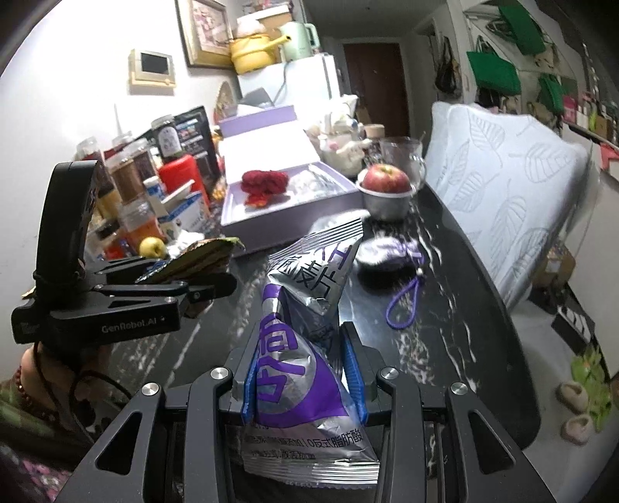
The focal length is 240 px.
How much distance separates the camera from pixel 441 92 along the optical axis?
1.546 meters

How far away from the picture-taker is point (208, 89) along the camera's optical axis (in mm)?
842

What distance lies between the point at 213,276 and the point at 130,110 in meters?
0.720

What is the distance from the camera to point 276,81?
3.121 feet

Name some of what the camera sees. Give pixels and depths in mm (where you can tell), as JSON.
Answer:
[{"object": "glass cup", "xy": [402, 155]}, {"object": "metal bowl", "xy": [387, 198], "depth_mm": 326}]

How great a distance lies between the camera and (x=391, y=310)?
0.779ft

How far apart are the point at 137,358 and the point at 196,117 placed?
0.597 m

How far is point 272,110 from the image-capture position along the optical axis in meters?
0.588

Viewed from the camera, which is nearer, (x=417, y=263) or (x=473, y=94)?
(x=417, y=263)

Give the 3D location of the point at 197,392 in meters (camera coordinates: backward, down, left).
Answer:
(-0.065, 0.043, 0.036)

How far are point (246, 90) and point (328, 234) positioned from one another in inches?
51.27

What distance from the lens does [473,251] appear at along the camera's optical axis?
0.283m

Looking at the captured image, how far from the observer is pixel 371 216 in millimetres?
369

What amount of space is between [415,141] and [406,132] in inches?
146.92

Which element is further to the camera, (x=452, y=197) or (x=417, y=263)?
(x=452, y=197)

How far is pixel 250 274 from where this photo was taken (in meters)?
0.327

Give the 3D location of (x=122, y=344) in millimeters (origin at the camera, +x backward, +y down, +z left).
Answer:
(-249, 113, 256)

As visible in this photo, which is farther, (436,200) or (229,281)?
(436,200)
